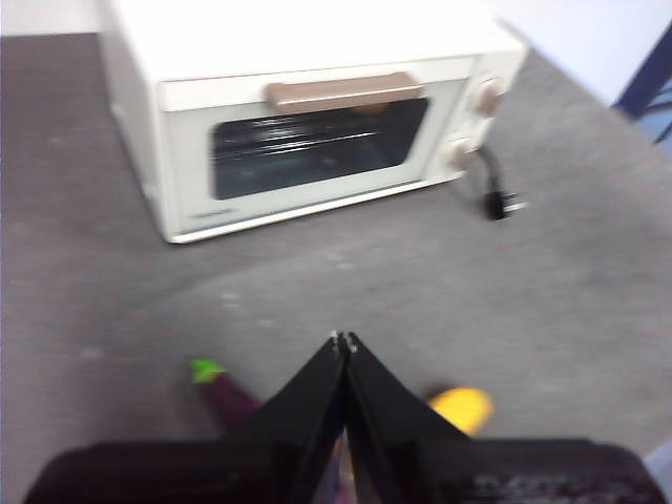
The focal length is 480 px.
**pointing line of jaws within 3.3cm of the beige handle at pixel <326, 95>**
no

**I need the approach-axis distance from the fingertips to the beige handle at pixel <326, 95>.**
0.280m

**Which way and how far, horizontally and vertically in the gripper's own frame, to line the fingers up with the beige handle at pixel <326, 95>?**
left 0.015m, then up 0.056m

